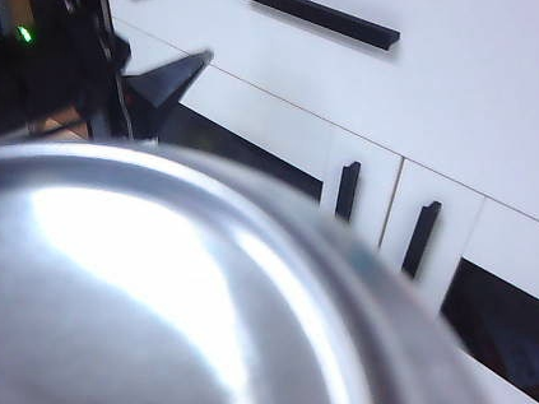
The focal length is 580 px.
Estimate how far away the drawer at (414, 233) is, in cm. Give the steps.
True size ≈ 6.7 cm
Edge pixels: (387, 222), (461, 253)
Size in pixels = √((461 − 387)² + (253 − 222)²) = 80 px
Distance = focal length × true size / size in pixels = 580 × 6.7 / 80 = 48.6 cm
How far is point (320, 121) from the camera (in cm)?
53.1
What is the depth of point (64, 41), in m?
0.365
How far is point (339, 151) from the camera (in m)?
0.532
